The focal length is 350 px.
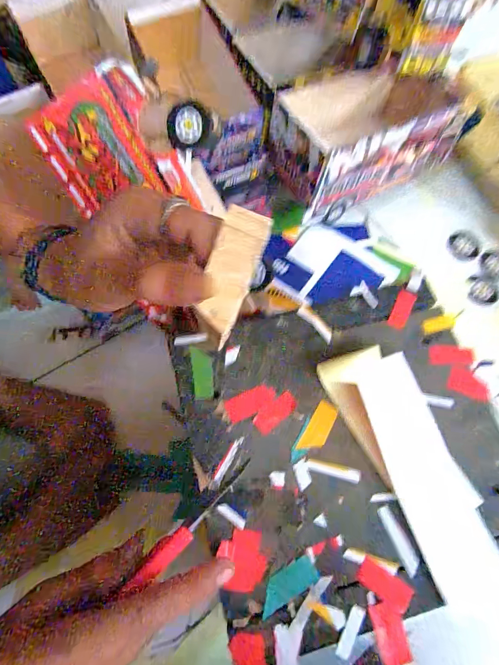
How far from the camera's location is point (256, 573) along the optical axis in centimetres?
27.2

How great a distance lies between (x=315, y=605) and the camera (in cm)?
26.5

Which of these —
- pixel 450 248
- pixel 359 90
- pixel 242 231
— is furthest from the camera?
pixel 450 248

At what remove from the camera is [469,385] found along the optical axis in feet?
1.092

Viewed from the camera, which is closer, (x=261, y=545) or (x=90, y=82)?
(x=261, y=545)

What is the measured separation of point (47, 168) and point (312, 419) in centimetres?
39.0

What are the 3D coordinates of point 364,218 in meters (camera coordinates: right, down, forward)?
(0.207, -0.206, 0.628)

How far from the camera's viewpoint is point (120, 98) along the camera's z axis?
14.00 inches

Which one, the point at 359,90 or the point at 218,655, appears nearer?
the point at 218,655

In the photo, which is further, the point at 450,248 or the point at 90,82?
the point at 450,248

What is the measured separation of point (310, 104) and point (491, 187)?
34.5 cm

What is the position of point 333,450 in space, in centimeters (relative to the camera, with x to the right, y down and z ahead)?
(7.4, 10.4, 30.6)

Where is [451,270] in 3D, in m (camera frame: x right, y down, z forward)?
(0.345, -0.105, 0.601)

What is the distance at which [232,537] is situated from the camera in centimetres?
27.9

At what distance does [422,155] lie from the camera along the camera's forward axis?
0.571 metres

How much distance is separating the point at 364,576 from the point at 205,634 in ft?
0.934

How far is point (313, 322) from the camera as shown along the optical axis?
34.9 centimetres

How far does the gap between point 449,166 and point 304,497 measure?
2.076 ft

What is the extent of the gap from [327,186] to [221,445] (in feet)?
1.282

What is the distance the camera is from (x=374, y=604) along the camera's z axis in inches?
10.44

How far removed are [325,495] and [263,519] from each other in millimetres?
56

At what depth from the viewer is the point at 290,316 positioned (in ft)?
1.160

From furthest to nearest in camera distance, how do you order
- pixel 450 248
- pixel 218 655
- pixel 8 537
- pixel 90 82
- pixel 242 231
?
1. pixel 450 248
2. pixel 218 655
3. pixel 90 82
4. pixel 8 537
5. pixel 242 231
